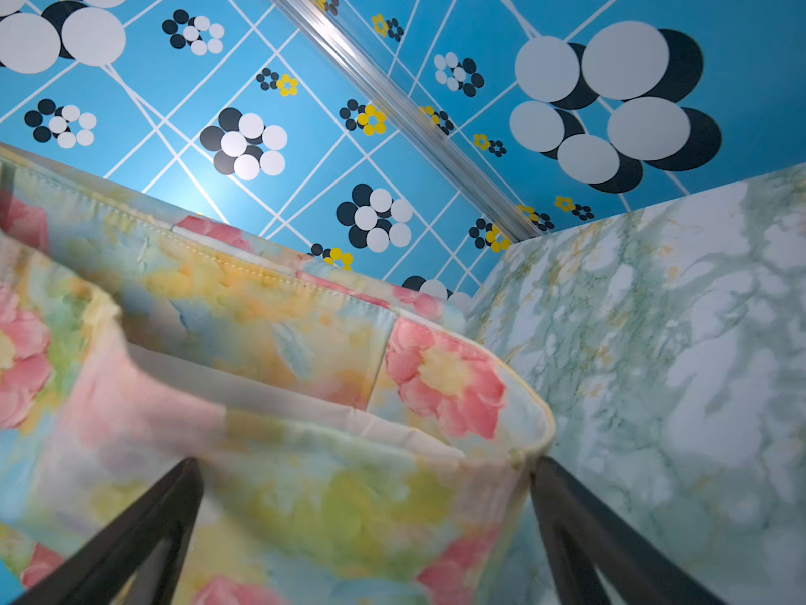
Q1. What's the approach distance from the fingertips to the floral cloth at 8,311 (cm)? Roughly is fine. Return JSON.
A1. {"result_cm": 5}

Q2. how much do we translate the arm in the plane normal to the approach direction to target the floral cloth at 8,311
Measure in cm. Roughly is fine. Return JSON. Use signs: + is right and down.
A2. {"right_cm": -13, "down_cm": -2}

